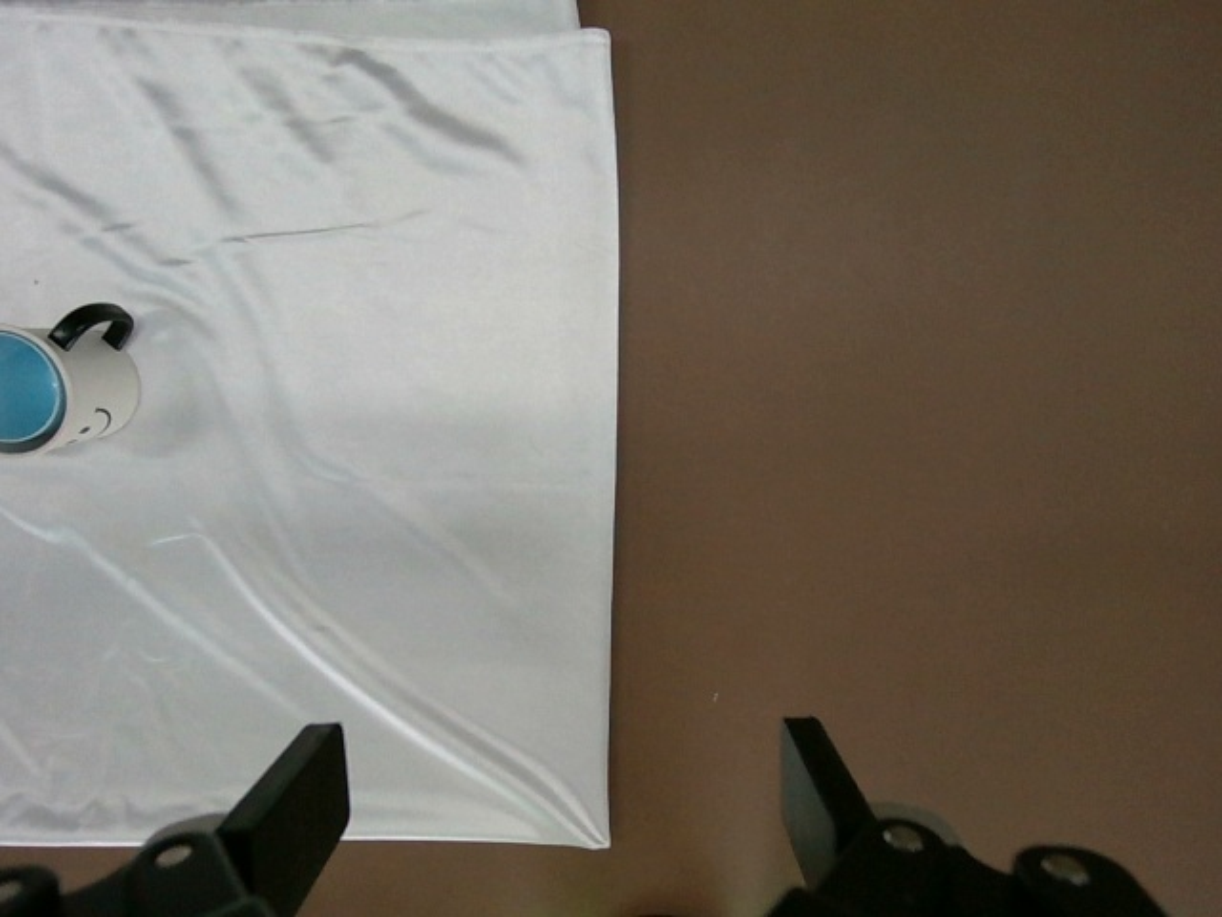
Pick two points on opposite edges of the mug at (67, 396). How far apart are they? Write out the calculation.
Physical size: about 8.4 cm
Endpoints: (59, 323), (73, 441)
Size in pixels = sqrt((73 - 59)^2 + (441 - 323)^2) = 119 px
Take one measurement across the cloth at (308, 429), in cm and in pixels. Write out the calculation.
Physical size: about 40.1 cm
Endpoints: (63, 428), (614, 431)
Size in pixels = sqrt((614 - 63)^2 + (431 - 428)^2) = 551 px
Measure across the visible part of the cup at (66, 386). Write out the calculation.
Physical size: about 8.5 cm
Endpoints: (60, 322), (72, 441)
Size in pixels = sqrt((72 - 60)^2 + (441 - 322)^2) = 120 px
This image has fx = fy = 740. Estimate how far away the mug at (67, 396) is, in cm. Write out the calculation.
Depth = focal length * physical size / size in pixels = 740 * 8.4 / 119 = 52.2 cm
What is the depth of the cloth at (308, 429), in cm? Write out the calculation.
Depth = focal length * physical size / size in pixels = 740 * 40.1 / 551 = 53.9 cm
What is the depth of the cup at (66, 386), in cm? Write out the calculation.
Depth = focal length * physical size / size in pixels = 740 * 8.5 / 120 = 52.4 cm
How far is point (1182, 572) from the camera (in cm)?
61.9
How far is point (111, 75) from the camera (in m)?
0.550
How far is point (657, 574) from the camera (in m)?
0.624
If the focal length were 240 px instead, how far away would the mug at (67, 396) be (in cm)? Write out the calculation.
Depth = focal length * physical size / size in pixels = 240 * 8.4 / 119 = 16.9 cm
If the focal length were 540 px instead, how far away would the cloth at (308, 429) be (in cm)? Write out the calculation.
Depth = focal length * physical size / size in pixels = 540 * 40.1 / 551 = 39.3 cm
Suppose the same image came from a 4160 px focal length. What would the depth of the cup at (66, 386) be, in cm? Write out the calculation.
Depth = focal length * physical size / size in pixels = 4160 * 8.5 / 120 = 294.7 cm
